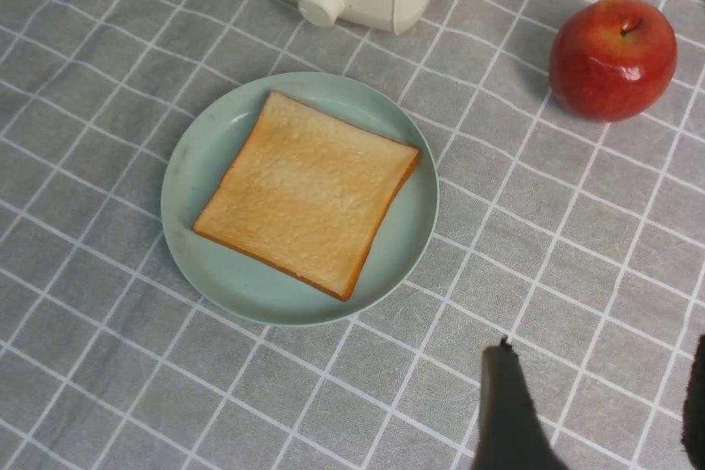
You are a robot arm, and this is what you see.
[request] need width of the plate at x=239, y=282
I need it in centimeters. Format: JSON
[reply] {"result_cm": 18.8}
